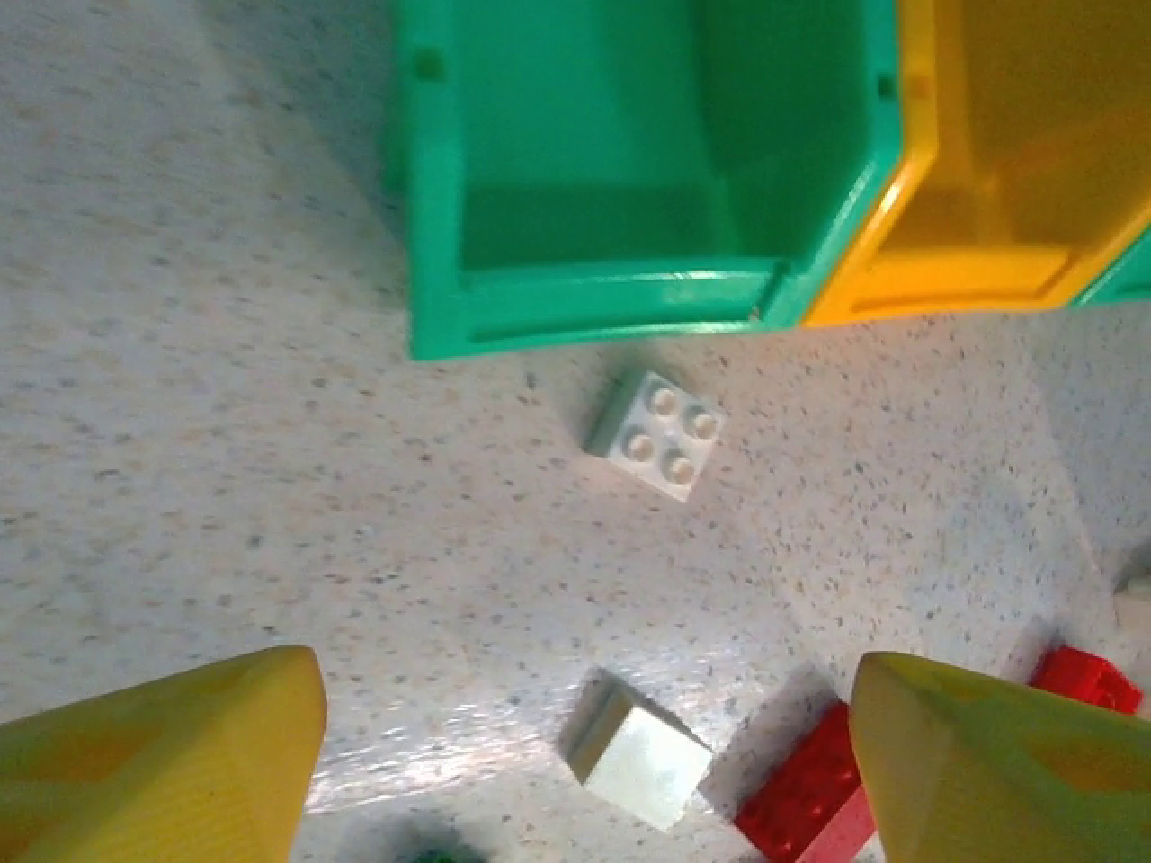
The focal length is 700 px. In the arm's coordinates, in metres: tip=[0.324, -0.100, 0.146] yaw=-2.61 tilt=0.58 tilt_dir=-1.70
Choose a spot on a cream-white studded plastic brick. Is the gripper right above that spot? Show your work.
Cream-white studded plastic brick: pixel (655, 432)
Where the gripper would land: (429, 531)
Error right in the picture ~ 0.067 m
Error up in the picture ~ 0.030 m
Picture right, in the arm's axes = (cos(yaw), sin(yaw)) = (cos(-2.61), sin(-2.61)) = (-0.862, -0.507)
Picture up, in the arm's axes = (-sin(yaw), cos(yaw)) = (0.507, -0.862)
Move = error right * picture right + error up * picture up = 0.067 * (-0.862, -0.507) + 0.030 * (0.507, -0.862) = (-0.043, -0.060) m
New position = tip + move = (0.324, -0.100) + (-0.043, -0.060) = (0.281, -0.160) m
Length of the move = sqrt((-0.043)**2 + (-0.060)**2) = 0.074 m
Lined up (within 0.02 m)? 0.074 >= 0.02, so no
